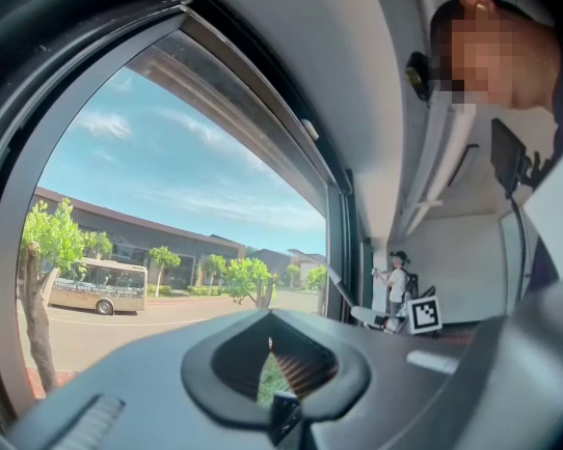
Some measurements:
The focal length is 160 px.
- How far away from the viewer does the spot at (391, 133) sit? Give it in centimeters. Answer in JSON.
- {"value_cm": 48.4}
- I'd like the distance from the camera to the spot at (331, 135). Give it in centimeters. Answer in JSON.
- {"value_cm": 54.2}
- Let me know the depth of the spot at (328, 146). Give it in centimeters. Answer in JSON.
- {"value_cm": 44.1}
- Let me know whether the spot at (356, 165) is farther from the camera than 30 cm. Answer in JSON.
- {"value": true}
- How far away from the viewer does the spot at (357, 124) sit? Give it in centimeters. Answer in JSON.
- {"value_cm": 48.1}
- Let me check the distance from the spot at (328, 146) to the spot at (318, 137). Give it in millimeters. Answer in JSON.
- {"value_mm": 59}
